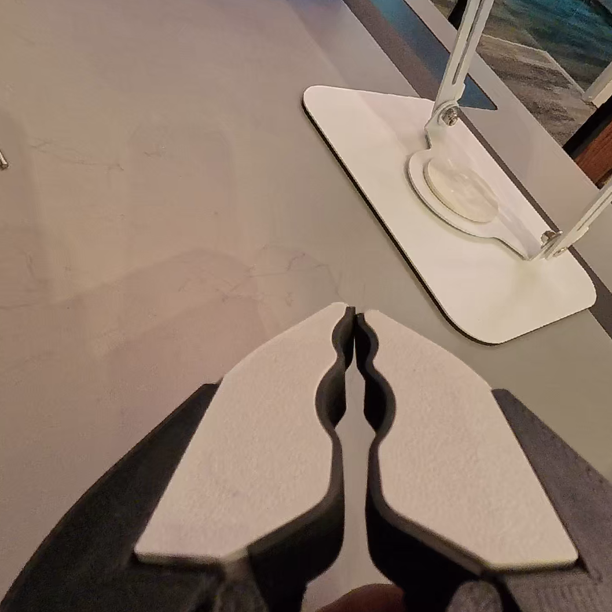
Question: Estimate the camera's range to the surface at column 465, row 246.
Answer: 30.1 cm

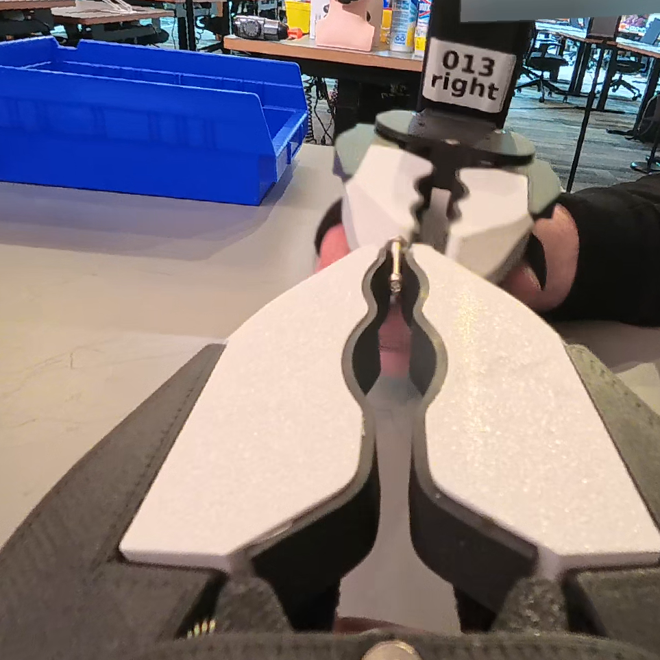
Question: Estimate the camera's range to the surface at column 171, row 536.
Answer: 6.9 cm

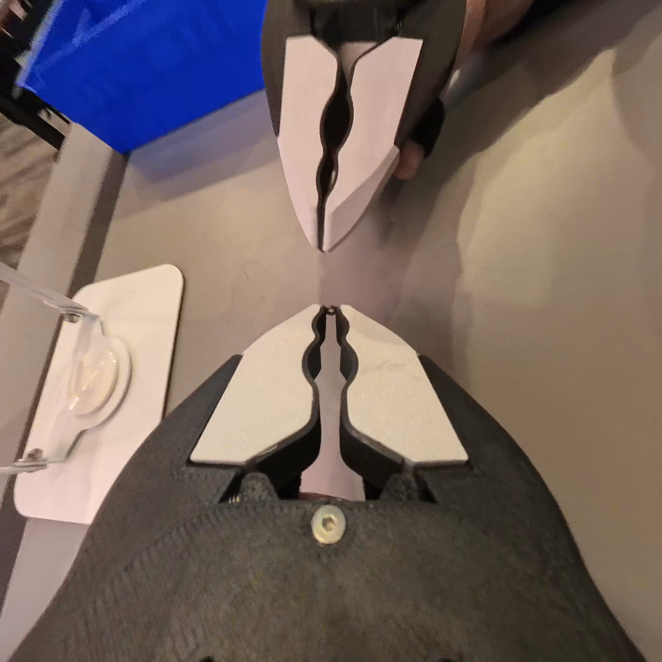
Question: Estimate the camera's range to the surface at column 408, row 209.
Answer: 20.9 cm

